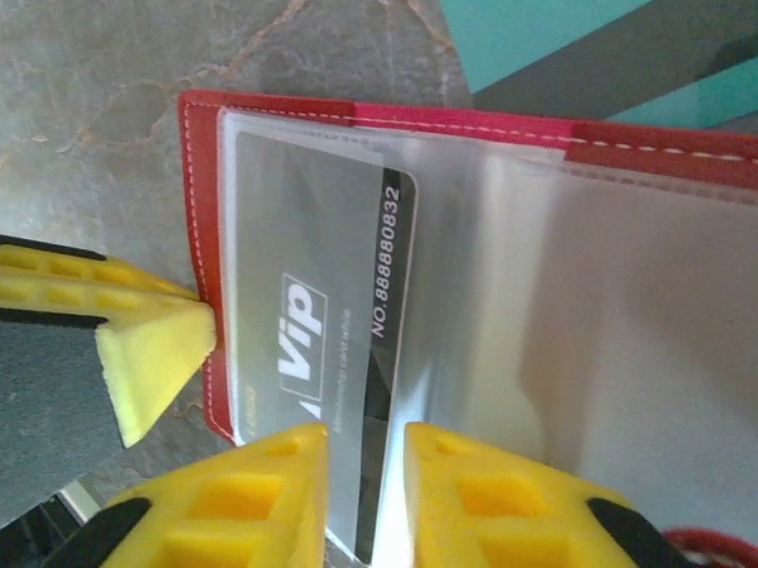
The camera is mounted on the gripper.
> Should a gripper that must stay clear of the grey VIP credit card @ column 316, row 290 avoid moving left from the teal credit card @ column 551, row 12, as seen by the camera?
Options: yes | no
yes
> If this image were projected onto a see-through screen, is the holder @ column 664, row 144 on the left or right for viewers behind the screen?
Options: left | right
left
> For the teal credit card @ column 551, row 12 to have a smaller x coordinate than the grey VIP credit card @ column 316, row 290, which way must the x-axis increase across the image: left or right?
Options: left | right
left
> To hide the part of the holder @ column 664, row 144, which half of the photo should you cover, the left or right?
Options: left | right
right
